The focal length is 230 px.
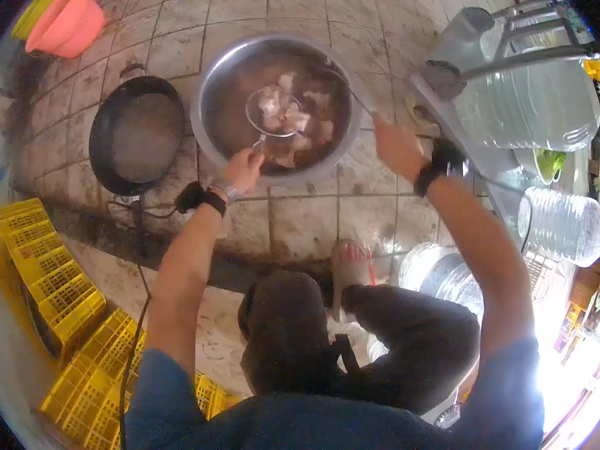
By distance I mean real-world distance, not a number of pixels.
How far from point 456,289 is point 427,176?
38.8cm

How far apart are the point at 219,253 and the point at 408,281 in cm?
62.8

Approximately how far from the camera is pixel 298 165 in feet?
1.99

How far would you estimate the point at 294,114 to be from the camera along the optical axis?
0.50m

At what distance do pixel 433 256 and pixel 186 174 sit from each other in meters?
0.87

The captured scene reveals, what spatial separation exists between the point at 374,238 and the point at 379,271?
0.13m

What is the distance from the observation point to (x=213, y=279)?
661mm

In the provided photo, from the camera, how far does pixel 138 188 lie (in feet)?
1.84

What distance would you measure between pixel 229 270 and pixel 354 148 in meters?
0.53

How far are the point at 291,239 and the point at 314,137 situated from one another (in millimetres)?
302

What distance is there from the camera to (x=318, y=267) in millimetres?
717

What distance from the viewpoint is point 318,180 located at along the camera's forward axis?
2.123 ft

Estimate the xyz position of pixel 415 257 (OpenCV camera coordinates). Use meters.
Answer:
(0.414, 0.115, 0.749)

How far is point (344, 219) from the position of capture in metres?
0.69

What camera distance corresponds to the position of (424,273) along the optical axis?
71.5cm

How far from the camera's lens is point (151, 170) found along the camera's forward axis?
0.55 metres

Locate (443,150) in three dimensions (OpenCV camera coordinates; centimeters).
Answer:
(23.0, -11.9, 30.4)

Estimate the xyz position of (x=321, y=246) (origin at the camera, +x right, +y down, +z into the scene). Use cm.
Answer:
(6.6, 6.7, 70.1)
